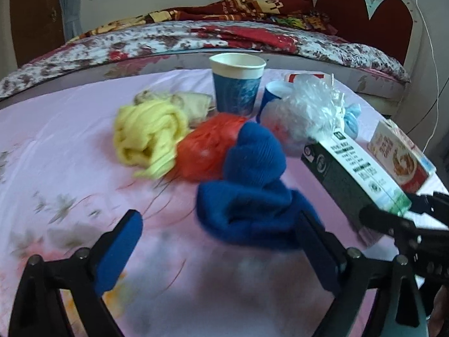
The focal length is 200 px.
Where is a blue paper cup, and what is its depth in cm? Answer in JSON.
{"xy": [237, 83], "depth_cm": 22.5}
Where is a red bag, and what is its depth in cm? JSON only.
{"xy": [210, 150], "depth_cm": 16.7}
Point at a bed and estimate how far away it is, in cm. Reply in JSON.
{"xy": [223, 38], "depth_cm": 46.5}
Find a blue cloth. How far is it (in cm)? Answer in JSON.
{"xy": [252, 195], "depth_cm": 12.7}
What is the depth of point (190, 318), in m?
0.098
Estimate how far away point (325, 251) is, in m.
0.070
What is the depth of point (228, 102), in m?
0.249
